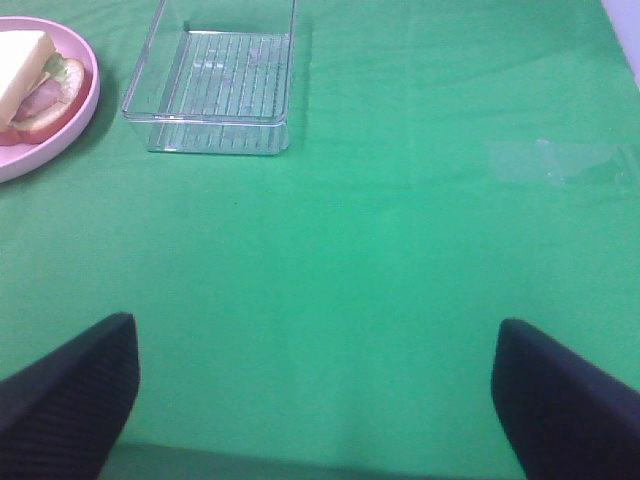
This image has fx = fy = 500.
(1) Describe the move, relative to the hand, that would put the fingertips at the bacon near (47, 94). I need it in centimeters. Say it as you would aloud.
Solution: left: twenty-three centimetres; up: two centimetres; forward: thirty-five centimetres
